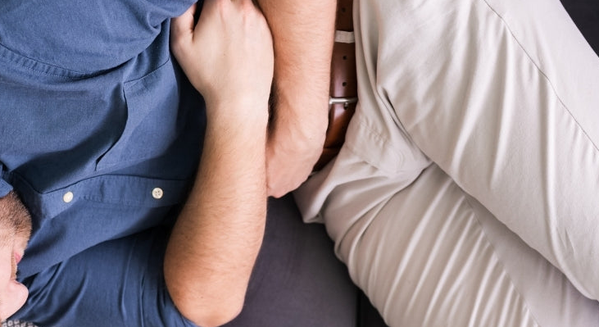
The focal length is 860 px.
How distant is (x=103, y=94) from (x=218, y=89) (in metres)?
0.17

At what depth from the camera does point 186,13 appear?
45.4 inches

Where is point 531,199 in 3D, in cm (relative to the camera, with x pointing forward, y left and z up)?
(116, -31, -5)

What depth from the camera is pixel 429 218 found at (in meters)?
1.26

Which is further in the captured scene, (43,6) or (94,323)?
(94,323)

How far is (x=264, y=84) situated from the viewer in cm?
118

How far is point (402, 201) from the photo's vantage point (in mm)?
1288

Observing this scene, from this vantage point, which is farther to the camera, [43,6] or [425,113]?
[425,113]

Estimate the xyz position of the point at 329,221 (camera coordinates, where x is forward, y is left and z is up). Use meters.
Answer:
(1.34, -0.05, -0.09)

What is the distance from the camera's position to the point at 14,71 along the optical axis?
37.7 inches

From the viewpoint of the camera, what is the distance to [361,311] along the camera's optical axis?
1.35 m

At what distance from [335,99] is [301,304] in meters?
0.31

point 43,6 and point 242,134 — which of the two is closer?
point 43,6

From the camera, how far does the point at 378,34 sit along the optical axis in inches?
47.2

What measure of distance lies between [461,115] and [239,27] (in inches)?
12.7

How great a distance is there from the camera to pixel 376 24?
3.96 ft

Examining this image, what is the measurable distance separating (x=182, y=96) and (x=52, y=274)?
31cm

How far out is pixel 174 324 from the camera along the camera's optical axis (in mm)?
1190

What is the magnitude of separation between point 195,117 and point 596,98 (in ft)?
1.80

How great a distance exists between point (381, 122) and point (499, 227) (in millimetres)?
225

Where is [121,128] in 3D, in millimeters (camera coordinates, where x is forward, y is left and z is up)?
(1074, 225, 44)
